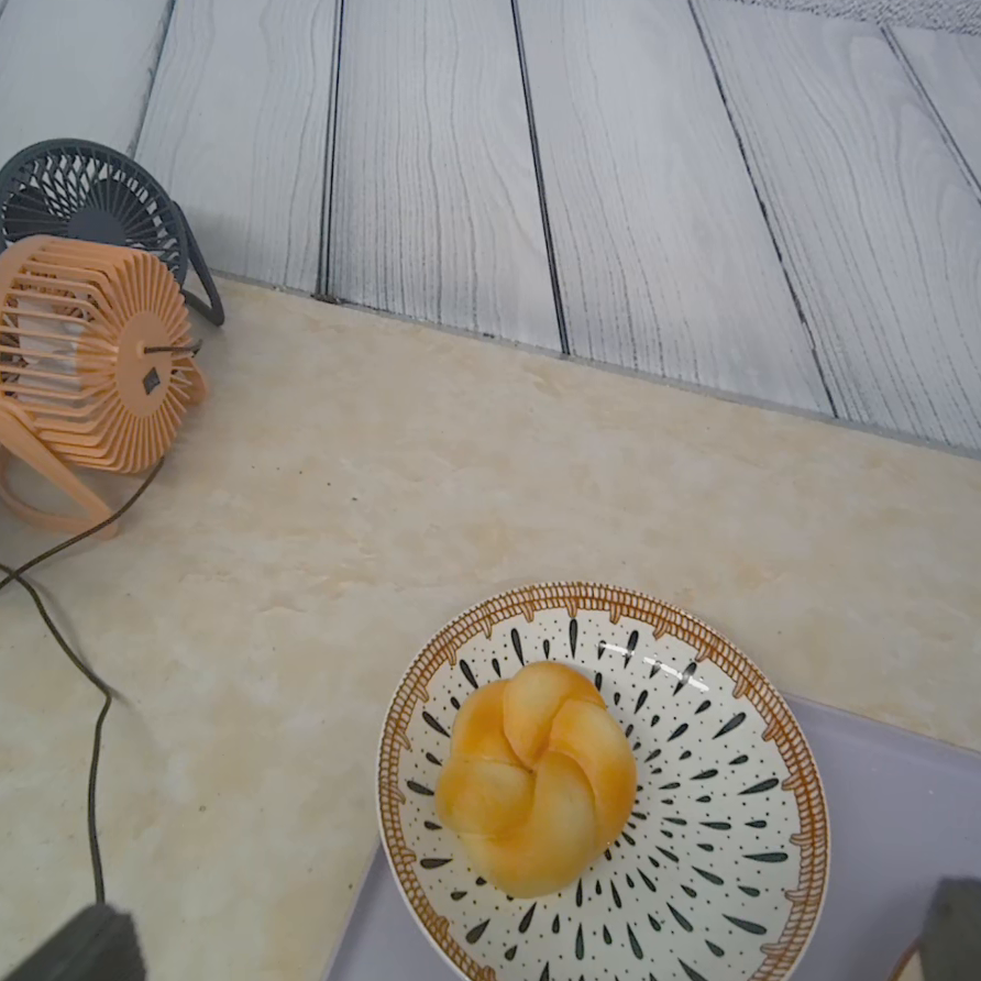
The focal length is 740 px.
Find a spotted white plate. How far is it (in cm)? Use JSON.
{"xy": [657, 951], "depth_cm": 30.4}
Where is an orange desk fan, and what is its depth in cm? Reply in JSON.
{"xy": [85, 370], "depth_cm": 40.3}
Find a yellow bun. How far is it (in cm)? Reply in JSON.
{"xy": [539, 776], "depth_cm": 31.9}
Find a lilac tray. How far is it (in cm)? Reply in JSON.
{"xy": [935, 814], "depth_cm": 36.5}
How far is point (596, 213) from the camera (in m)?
0.561
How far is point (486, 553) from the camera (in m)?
0.457
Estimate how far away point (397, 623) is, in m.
0.418
